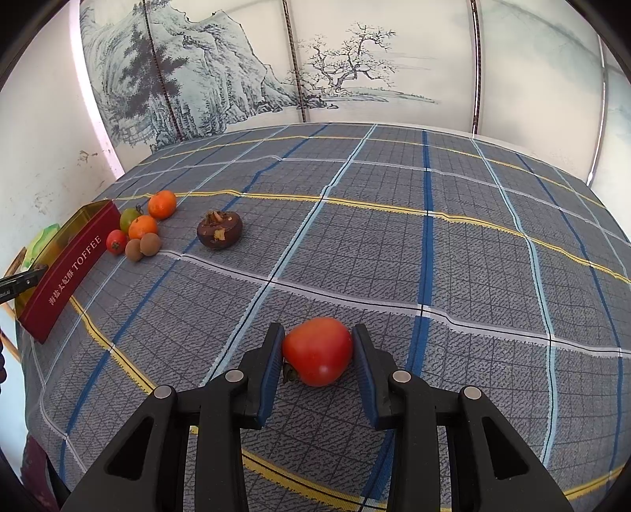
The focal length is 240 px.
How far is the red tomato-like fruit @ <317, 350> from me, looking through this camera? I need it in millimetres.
About 100 mm.
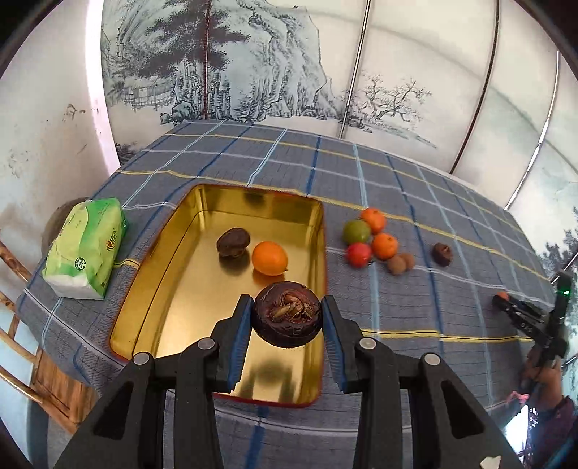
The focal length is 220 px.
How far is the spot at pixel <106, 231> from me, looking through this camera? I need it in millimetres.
About 210 mm.
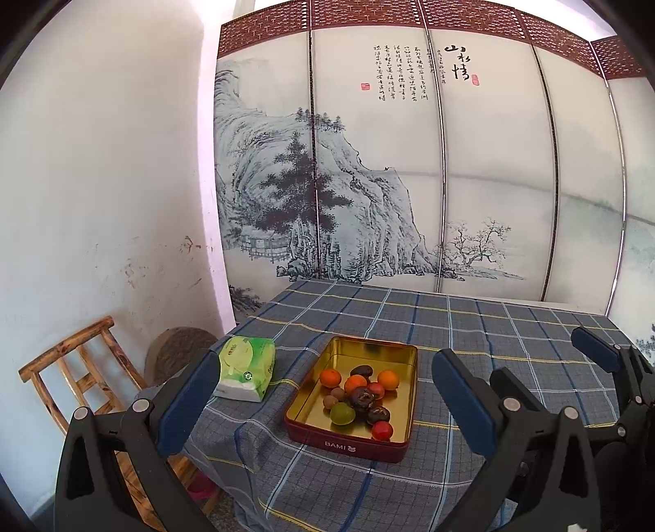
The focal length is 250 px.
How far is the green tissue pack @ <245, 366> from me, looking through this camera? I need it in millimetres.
About 406 mm.
